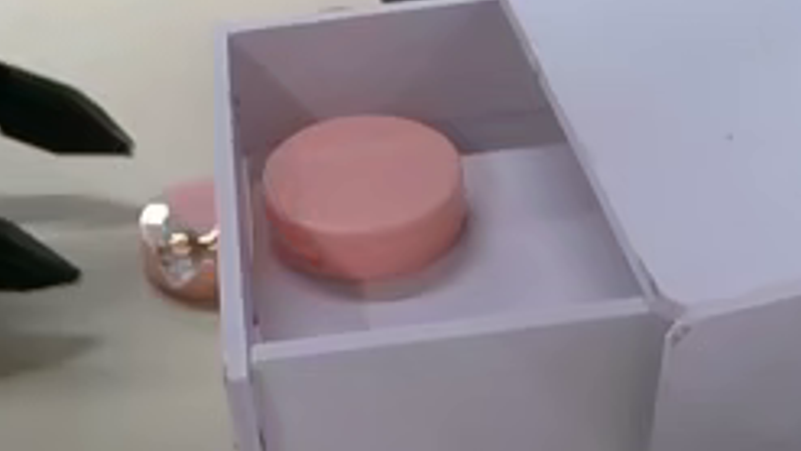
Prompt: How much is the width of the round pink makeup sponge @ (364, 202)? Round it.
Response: Roughly 2 in

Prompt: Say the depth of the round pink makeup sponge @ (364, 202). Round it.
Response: Roughly 13 in

